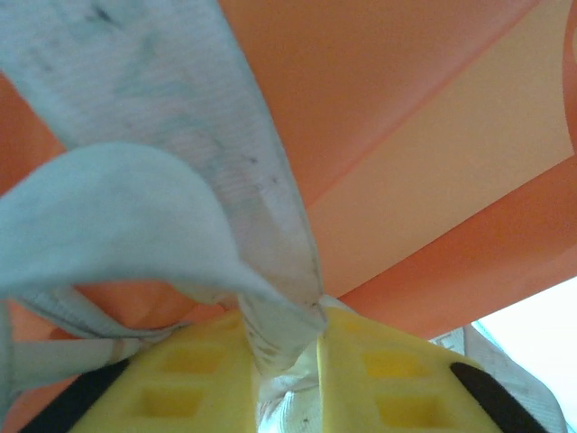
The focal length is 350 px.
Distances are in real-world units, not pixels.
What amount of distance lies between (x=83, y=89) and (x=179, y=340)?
4.9 cm

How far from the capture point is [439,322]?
10.9cm

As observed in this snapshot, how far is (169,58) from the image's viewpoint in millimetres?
53

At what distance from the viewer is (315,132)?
6.7cm

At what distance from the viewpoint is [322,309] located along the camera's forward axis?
0.08 m

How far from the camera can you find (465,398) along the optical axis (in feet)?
0.18

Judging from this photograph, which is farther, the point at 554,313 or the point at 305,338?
the point at 554,313

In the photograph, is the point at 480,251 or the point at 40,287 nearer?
the point at 40,287

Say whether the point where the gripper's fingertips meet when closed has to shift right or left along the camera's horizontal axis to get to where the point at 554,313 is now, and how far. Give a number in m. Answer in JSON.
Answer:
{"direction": "right", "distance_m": 0.383}

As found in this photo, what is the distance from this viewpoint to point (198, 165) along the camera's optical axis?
0.201 feet

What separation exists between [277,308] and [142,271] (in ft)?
0.09

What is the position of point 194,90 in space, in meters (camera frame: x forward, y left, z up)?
(0.056, 0.015, 0.020)

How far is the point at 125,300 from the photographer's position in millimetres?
69

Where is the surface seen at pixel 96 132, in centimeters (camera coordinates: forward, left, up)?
(5.5, 3.0, 1.3)

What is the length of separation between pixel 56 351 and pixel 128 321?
15mm

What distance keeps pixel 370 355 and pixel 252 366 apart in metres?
0.02

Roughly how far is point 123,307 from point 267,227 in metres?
0.03

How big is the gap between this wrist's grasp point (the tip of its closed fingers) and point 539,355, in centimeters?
65.1

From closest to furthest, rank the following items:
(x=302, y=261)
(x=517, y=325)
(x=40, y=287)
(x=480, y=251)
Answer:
(x=40, y=287)
(x=302, y=261)
(x=480, y=251)
(x=517, y=325)

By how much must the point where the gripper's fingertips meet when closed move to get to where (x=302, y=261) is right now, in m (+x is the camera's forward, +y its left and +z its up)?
(-0.020, -0.002, 0.020)

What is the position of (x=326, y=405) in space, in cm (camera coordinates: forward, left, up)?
(6.8, -0.8, -3.7)

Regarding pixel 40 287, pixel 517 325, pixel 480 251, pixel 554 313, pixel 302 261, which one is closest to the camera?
pixel 40 287

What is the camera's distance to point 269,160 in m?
0.06

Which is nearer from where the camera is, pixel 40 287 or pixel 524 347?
pixel 40 287

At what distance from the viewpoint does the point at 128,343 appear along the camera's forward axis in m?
0.07

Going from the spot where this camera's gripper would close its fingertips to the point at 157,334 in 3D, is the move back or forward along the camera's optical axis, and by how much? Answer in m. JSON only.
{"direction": "back", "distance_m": 0.022}

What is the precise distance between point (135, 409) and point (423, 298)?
8.7cm
